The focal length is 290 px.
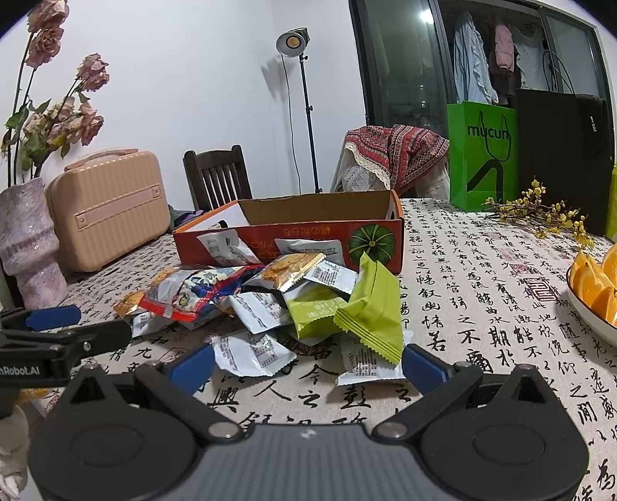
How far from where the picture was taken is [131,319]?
289 mm

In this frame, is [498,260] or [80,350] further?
[498,260]

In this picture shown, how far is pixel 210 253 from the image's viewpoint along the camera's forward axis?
0.366 m

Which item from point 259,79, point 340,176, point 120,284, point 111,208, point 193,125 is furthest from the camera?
point 259,79

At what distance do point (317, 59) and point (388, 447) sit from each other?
7.058 feet

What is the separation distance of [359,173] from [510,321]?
110.8 centimetres

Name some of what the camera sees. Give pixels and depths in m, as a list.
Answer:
- box [385, 238]: 0.331 m
- green bag [482, 154]: 0.534 m
- green packet [370, 308]: 0.192 m

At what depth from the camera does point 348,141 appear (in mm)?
1239

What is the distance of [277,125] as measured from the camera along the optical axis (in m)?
1.791

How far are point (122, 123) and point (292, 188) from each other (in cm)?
150.6

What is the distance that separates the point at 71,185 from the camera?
41.1cm

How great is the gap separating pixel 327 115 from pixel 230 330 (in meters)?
1.865

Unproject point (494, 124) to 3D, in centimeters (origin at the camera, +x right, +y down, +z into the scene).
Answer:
(43.3, -36.1, 49.6)

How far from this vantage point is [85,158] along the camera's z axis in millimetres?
448

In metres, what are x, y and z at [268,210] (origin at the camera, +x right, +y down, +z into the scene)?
(-0.085, -0.142, 0.586)

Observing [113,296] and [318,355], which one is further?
[113,296]

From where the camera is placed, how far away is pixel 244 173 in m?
1.320

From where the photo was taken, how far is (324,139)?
178.5 cm
